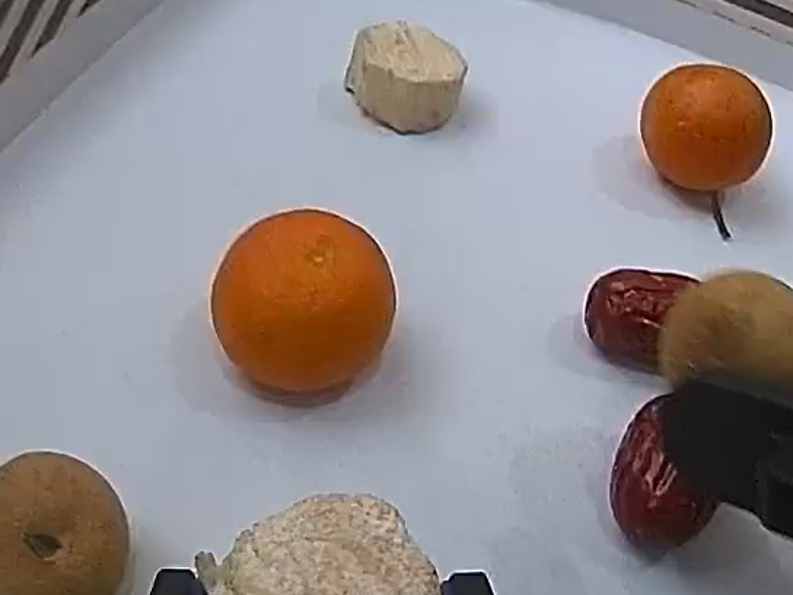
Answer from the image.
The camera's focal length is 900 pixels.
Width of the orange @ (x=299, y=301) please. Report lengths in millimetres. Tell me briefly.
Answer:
The breadth of the orange @ (x=299, y=301) is about 31 mm.
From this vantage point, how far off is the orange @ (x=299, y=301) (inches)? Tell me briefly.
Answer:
From where the picture was taken, the orange @ (x=299, y=301) is about 5.7 in away.
